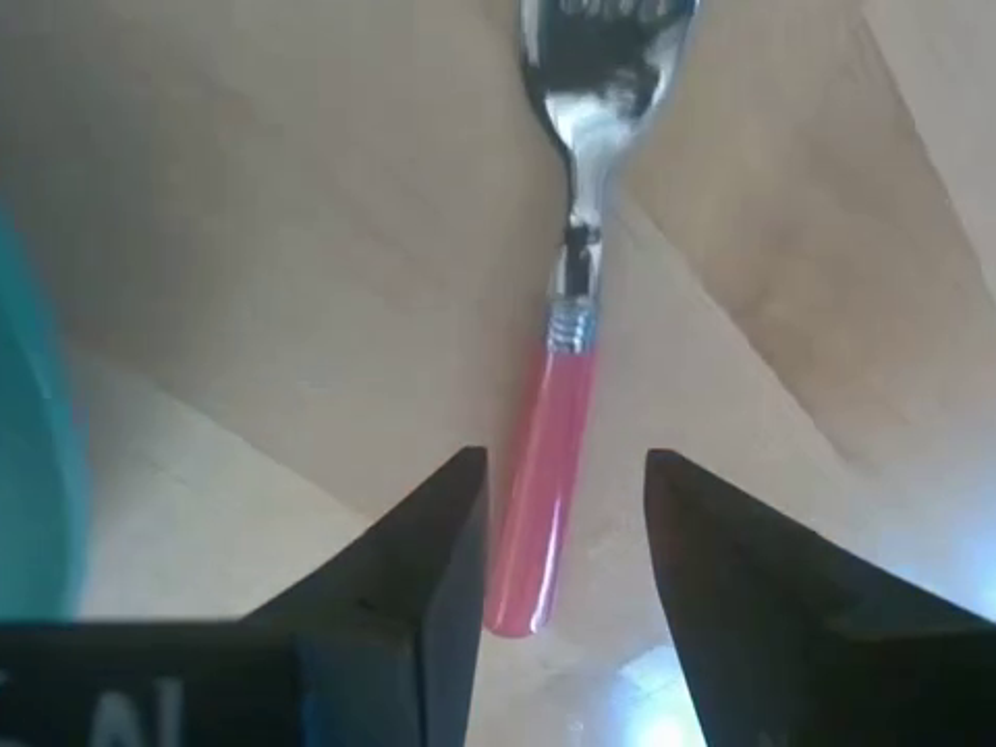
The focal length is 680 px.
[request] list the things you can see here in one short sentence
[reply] there's a fork with a pinkish-red handle, part of a teal object, two dark gripper fingers and a wood-look surface.
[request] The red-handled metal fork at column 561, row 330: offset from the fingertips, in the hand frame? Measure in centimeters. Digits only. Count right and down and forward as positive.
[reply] -0.1, -1.6, 3.3
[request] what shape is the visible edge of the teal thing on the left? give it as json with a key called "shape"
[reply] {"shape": "curved"}
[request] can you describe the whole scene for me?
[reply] a robot gripper's two dark fingers are reaching in from the bottom, on either side of the pinkish-red handle of a metal fork. the fork lies on a light wood-look surface, with its tines cut off at the top of the view. part of a curved teal object shows at the left edge, and there's a bright reflection at the lower right.
